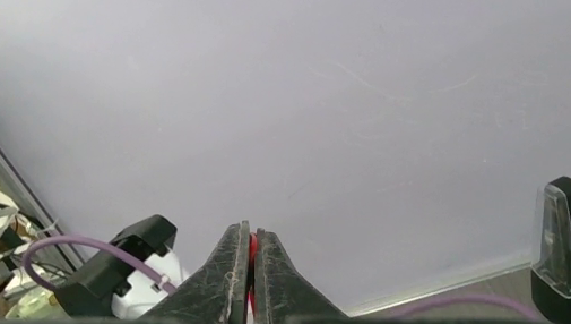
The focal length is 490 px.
How far away does the spot at pixel (316, 0) sit from the point where this was shot, in m? Number only.
0.678
Find the distance between the spot at pixel (155, 103) and the camera. In m, please. Number only.
0.750
how far past the spot at pixel (118, 279) is the spot at pixel (16, 259), depth-wise
In m, please. Number only.
0.402
What depth does the camera see the spot at pixel (270, 131) at, in m? Number only.
0.767
From where this photo was taken, how far away is the spot at pixel (19, 233), in m? Number only.
0.812
Say the depth of the spot at pixel (551, 168). In m, please. Number only.
0.779
Let me check the distance from the spot at pixel (316, 0) to the spot at pixel (16, 259). In m, please. Number only.
0.638
